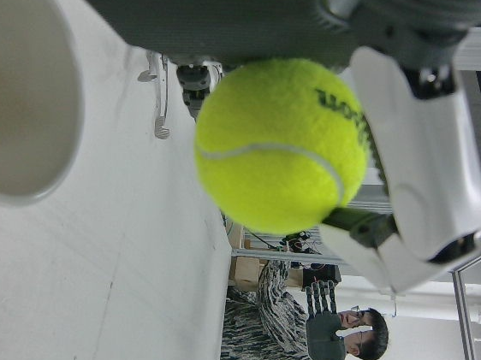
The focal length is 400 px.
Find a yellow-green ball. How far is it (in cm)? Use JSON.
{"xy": [281, 144], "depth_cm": 10.6}
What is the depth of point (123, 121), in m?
0.478
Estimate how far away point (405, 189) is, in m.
0.093
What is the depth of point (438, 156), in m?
0.087
